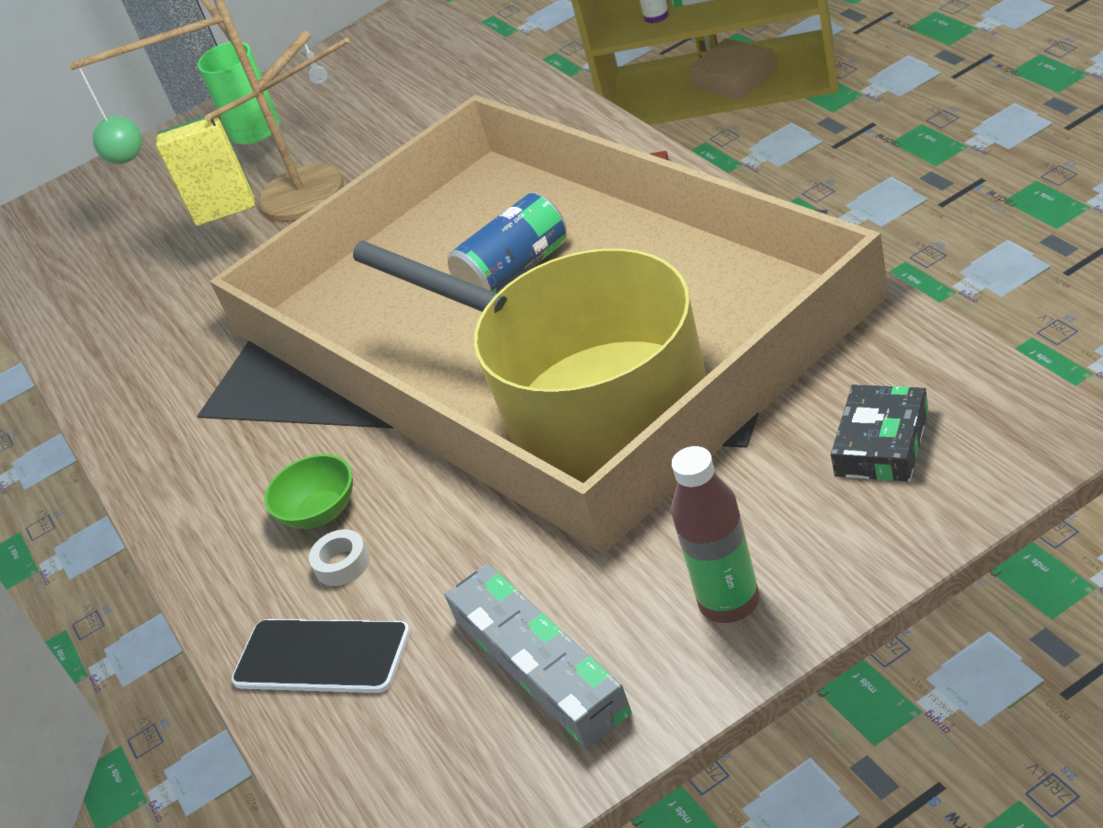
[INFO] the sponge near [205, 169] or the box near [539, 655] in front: box
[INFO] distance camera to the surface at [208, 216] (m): 1.76
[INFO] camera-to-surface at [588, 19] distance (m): 3.38
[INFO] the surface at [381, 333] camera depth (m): 1.65
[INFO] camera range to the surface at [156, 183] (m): 2.03
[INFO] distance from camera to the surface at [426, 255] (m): 1.74
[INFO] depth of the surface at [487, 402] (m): 1.52
